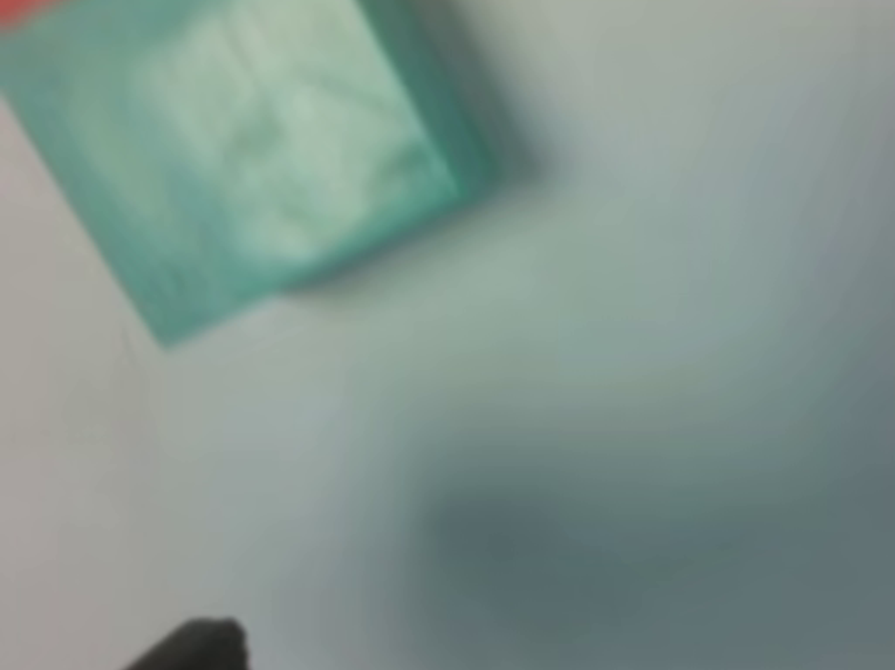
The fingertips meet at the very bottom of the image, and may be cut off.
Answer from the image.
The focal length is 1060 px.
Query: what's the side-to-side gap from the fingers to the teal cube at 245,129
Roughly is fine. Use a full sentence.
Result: The left/right gap between the gripper fingers and the teal cube at 245,129 measures 40 millimeters to the left.
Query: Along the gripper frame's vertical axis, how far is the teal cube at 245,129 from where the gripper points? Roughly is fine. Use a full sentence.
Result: In the gripper frame, the vertical correction needed to align with the teal cube at 245,129 is 53 millimeters up.
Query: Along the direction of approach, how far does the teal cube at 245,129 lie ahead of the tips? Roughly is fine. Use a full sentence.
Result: The axial distance from the jaws to the teal cube at 245,129 is 35 millimeters.
